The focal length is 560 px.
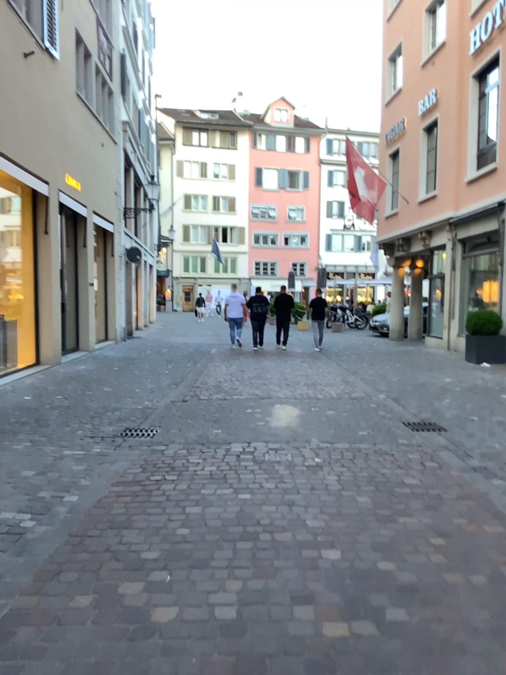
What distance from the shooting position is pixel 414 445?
4633mm

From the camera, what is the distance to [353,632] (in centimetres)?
206

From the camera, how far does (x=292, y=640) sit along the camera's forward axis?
201 centimetres

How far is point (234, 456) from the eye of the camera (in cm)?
436

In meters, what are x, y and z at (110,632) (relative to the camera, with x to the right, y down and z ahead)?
(-0.53, 1.14, 2.09)

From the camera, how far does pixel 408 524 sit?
3061mm

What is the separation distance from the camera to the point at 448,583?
7.99 feet

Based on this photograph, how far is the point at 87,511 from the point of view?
3.32m

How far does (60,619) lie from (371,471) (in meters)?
2.41

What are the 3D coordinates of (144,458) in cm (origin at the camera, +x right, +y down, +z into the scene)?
(-83, 100, 432)

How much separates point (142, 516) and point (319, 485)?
3.88ft

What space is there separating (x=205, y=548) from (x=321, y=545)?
0.58 metres

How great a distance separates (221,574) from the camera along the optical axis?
2504 mm

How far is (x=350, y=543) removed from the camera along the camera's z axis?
2.82 m

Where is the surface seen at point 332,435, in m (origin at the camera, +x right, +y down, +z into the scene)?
(0.72, 0.94, 4.98)
